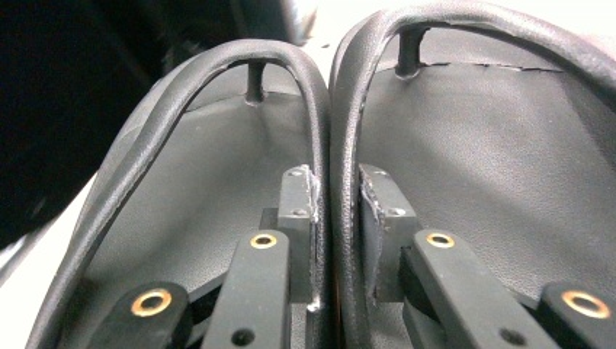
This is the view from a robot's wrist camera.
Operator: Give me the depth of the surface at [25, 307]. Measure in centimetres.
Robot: around 36.1 centimetres
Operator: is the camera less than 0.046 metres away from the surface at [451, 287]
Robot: no
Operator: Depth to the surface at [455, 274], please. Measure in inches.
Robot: around 2.5 inches
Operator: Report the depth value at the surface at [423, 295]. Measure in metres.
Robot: around 0.069 metres
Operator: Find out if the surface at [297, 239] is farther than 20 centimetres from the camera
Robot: no
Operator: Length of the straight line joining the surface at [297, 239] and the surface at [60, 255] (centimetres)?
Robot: around 44.6 centimetres
